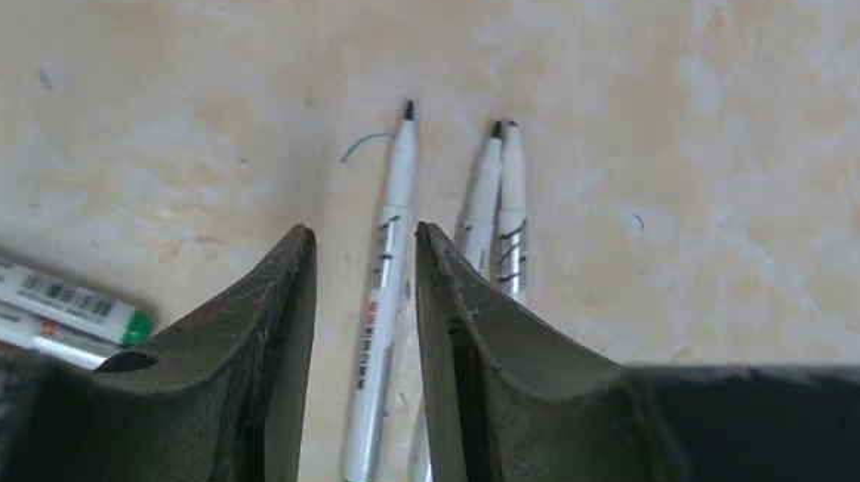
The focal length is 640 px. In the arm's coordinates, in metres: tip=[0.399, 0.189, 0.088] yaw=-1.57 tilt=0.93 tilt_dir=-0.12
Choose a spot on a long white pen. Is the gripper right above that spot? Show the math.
Long white pen: at (477, 219)
Where the gripper would land: (336, 220)
Offset right in the picture ≈ 0.047 m
Offset up in the picture ≈ 0.001 m
Picture right, in the arm's axes = (cos(yaw), sin(yaw)) = (cos(-1.57), sin(-1.57)) = (0.001, -1.000)
Picture up, in the arm's axes = (-sin(yaw), cos(yaw)) = (1.000, 0.001)
Move = offset right · picture right + offset up · picture up = 0.047 · (0.001, -1.000) + 0.001 · (1.000, 0.001) = (0.001, -0.047) m
Target = tip + move = (0.399, 0.189) + (0.001, -0.047) = (0.400, 0.142) m
Distance to move = √(0.001² + (-0.047)²) = 0.047 m
Lined up (within 0.02 m)? 0.047 ≥ 0.02, so no
